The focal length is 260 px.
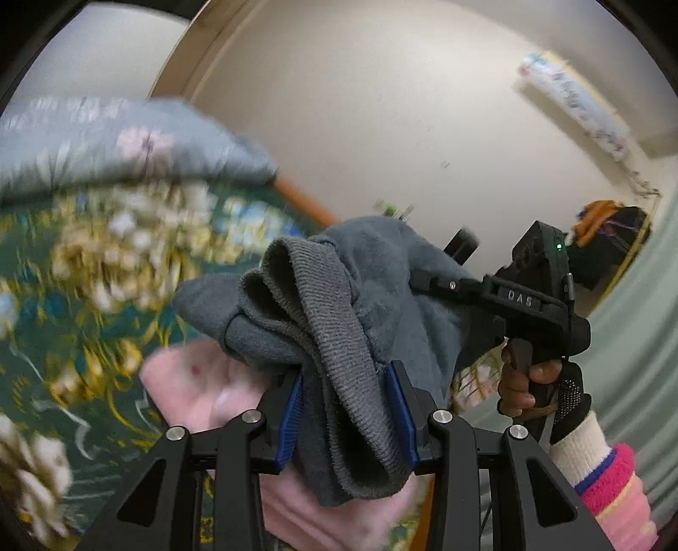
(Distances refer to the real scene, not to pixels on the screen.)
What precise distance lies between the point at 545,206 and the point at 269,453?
6.361 ft

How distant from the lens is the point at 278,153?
73.45 inches

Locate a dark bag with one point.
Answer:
(610, 241)

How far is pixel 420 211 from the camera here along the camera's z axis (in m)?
1.62

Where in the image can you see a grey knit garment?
(339,321)

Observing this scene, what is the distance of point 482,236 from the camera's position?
1507mm

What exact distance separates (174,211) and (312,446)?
43.1 centimetres

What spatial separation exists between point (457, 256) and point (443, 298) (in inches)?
50.56

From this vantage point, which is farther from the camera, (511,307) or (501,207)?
(501,207)

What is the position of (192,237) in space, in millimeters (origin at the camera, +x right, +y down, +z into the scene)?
(-232, -93, 347)

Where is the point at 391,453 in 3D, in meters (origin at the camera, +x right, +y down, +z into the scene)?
(0.018, 0.060, 0.086)

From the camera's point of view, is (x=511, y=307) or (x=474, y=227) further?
(x=474, y=227)

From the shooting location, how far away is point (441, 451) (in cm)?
6.7

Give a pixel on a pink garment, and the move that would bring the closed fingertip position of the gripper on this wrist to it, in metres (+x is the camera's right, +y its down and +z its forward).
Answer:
(211, 389), offset (-0.084, 0.024, 0.014)

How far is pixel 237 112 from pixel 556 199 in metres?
2.78

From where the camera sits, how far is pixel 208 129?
21.86 inches

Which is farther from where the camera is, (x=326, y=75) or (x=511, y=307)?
(x=326, y=75)

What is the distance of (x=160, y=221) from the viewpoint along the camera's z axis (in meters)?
0.32

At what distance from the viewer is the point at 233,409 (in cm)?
11.7

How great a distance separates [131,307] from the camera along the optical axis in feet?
0.68
